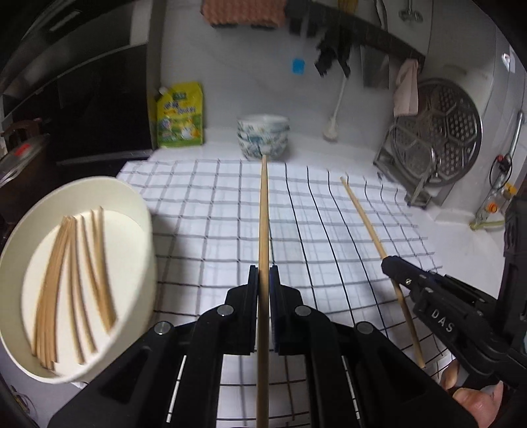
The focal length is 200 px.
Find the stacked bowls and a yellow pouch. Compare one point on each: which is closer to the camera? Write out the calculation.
Stacked bowls: pixel (262, 136), depth ≈ 38.3 cm
Yellow pouch: pixel (179, 115), depth ≈ 43.4 cm
Depths: 38.3 < 43.4
Answer: stacked bowls
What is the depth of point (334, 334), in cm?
6.2
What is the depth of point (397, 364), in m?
0.042
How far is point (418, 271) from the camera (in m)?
0.129
